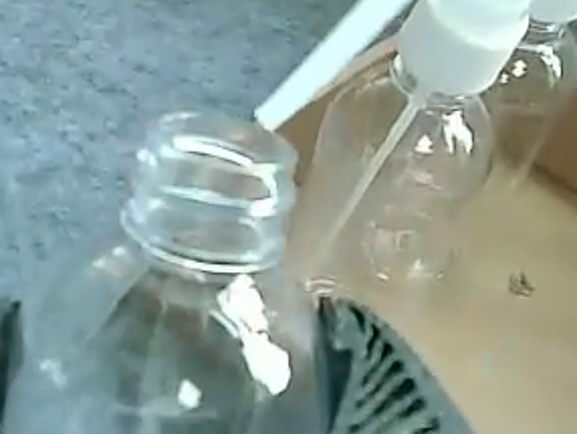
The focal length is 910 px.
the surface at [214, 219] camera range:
11.1 centimetres
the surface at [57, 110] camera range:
32.0 centimetres
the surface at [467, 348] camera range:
28.7 centimetres
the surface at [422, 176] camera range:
21.8 centimetres
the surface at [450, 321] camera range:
29.2 centimetres
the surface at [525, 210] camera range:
33.3 centimetres
